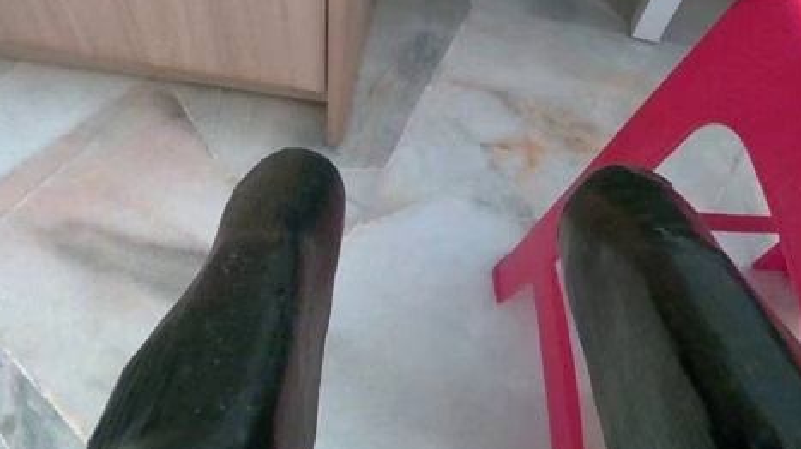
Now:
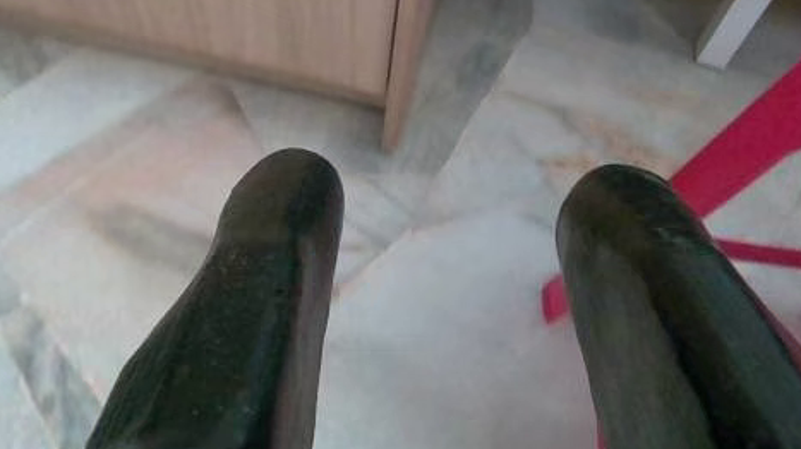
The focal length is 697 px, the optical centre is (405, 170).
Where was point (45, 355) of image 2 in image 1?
[2, 376]
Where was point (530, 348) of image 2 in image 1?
[484, 328]
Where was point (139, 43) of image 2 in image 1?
[75, 56]
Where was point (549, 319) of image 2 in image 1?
[501, 299]
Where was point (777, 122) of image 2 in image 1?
[686, 100]
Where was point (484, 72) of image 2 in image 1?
[425, 61]
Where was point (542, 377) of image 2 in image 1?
[497, 355]
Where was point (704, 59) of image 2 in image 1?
[638, 33]
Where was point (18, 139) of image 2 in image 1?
out of view
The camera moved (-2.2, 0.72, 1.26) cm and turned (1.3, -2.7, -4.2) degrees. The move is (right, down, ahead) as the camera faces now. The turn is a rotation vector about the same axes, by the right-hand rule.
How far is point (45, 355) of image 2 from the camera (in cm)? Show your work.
Match in image 1: (2, 376)
Lens distortion: small
Without the rotation = (2, 376) rotated by (-1.3, 2.7, 4.2) degrees = (28, 359)
Parallax in x = 28 - 45 = -17 px
Pixels from centre = 28 - 405 = -377 px
Depth = (focal length × move right - pixels from centre × move ahead) / parallax = (697 × (-2.2) - (-377) × 1.26) / (-17) = (-1533.4 - (-475.02)) / (-17) = -1058.38 / (-17) = 62.3 cm
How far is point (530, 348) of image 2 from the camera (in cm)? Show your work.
Match in image 1: (484, 328)
Lens distortion: small
Without the rotation = (484, 328) rotated by (-1.3, 2.7, 4.2) degrees = (505, 352)
Parallax in x = 505 - 530 = -25 px
Pixels from centre = 505 - 405 = 100 px
Depth = (focal length × move right - pixels from centre × move ahead) / parallax = (697 × (-2.2) - 100 × 1.26) / (-25) = (-1533.4 - 126) / (-25) = -1659.4 / (-25) = 66.4 cm
